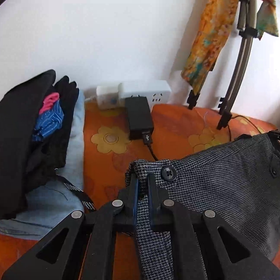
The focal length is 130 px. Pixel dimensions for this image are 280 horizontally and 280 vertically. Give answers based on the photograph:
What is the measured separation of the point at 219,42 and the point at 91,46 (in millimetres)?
248

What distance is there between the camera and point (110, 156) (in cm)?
19.6

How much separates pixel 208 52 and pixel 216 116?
0.589 feet

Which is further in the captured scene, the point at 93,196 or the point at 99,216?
the point at 93,196

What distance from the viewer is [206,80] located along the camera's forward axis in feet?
0.904

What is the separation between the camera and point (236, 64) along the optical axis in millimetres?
210

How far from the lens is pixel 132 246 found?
0.115m

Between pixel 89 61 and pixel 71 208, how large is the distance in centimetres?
24.8

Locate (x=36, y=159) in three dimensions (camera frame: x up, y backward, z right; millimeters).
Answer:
(-18, -96, -98)

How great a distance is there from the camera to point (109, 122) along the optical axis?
0.247 m

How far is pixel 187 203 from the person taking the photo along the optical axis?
0.123m

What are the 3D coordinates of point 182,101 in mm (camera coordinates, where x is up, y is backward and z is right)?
(100, -317, 109)

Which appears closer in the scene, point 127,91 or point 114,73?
point 127,91

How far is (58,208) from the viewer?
0.324ft

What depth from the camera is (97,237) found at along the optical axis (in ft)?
0.155

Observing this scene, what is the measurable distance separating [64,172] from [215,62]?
323 mm
